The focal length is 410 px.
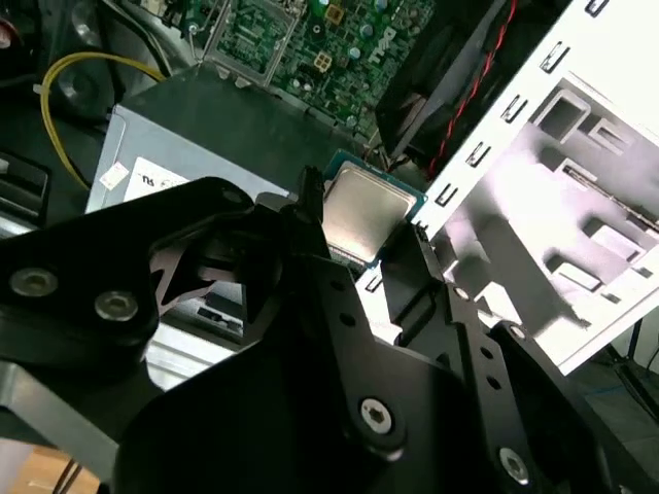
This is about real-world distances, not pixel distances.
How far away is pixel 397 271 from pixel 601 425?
0.240ft

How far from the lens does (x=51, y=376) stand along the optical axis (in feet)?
0.203

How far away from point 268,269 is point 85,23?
11.86 inches

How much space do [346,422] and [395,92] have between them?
0.227 meters

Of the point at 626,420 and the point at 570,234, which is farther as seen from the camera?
the point at 626,420

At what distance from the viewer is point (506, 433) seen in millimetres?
73

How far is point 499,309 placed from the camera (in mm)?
433

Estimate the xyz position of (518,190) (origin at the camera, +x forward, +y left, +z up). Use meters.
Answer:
(0.361, -0.169, 0.048)

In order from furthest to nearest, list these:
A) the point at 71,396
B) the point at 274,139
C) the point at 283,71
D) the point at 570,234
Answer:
the point at 570,234 → the point at 283,71 → the point at 274,139 → the point at 71,396

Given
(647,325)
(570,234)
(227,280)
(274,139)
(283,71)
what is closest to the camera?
(227,280)

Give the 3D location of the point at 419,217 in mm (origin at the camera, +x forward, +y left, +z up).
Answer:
(189, -42, 13)

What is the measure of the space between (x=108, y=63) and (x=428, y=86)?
9.96 inches

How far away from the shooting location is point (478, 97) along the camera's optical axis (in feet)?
0.555

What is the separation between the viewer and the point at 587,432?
0.086 m

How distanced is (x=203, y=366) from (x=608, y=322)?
43.9 centimetres

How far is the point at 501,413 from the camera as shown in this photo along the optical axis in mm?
77

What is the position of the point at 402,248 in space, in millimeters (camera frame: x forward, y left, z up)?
(149, -27, -1)

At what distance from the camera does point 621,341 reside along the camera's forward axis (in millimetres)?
1326

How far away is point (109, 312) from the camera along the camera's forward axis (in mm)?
65

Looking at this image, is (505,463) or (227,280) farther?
(227,280)

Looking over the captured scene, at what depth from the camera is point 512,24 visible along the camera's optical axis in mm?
160

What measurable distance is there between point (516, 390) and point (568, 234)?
33.5 cm

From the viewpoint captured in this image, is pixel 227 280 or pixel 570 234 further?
pixel 570 234
